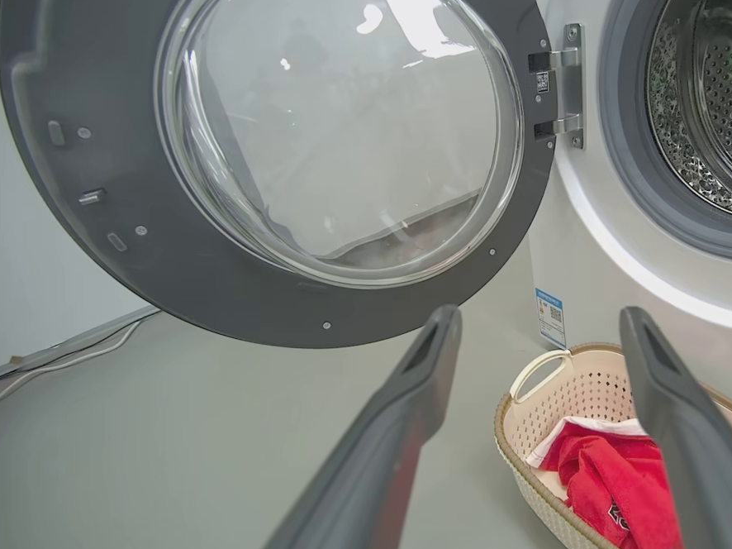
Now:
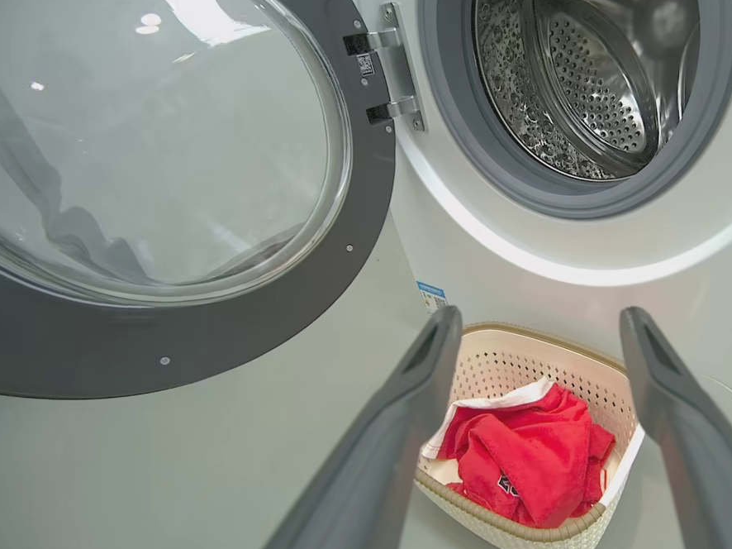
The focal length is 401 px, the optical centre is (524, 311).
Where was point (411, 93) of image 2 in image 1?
[577, 112]
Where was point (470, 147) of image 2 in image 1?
[627, 170]
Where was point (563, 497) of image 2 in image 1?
[675, 542]
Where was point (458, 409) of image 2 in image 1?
[567, 424]
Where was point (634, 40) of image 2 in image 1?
out of view
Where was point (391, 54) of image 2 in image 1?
[566, 73]
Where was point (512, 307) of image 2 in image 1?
hidden
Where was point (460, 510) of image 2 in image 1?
[569, 532]
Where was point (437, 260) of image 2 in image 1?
[563, 273]
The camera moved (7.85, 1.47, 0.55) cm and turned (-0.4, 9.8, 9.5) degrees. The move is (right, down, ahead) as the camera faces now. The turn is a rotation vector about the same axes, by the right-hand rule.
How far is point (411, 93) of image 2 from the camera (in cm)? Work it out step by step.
In image 1: (577, 112)
Lens distortion: small
Corrected for the turn = (577, 112) rotated by (0.4, -9.8, -9.5) degrees = (475, 108)
Parallax in x = 475 - 411 = 64 px
Pixels from centre = 475 - 524 = -49 px
Depth = (focal length * move right - pixels from centre * move ahead) / parallax = (401 * 7.85 - (-49) * 0.55) / 64 = (3147.85 - (-26.95)) / 64 = 3174.8 / 64 = 49.6 cm
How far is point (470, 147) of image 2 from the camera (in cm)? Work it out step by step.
In image 1: (627, 170)
Lens distortion: small
Corrected for the turn = (627, 170) rotated by (0.4, -9.8, -9.5) degrees = (533, 161)
Parallax in x = 533 - 470 = 63 px
Pixels from centre = 533 - 524 = 9 px
Depth = (focal length * move right - pixels from centre * move ahead) / parallax = (401 * 7.85 - 9 * 0.55) / 63 = (3147.85 - 4.95) / 63 = 3142.9 / 63 = 49.9 cm
